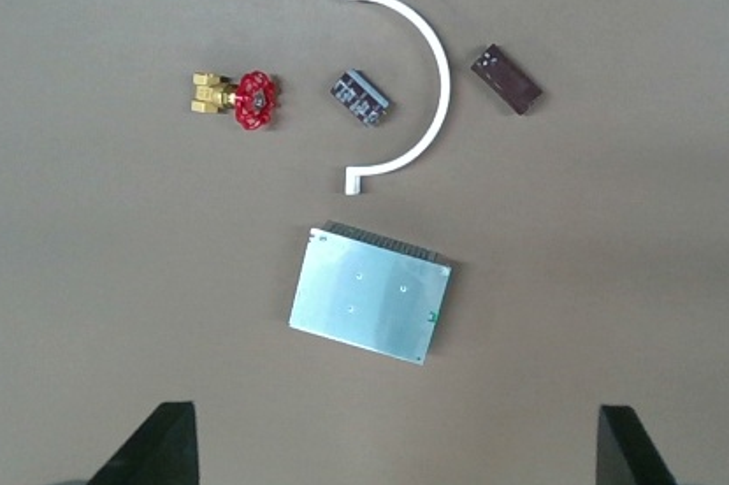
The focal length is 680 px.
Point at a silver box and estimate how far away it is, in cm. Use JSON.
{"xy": [369, 290], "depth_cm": 62.0}
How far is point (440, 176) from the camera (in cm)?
63.3
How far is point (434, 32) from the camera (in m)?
0.610
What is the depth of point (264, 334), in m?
0.675
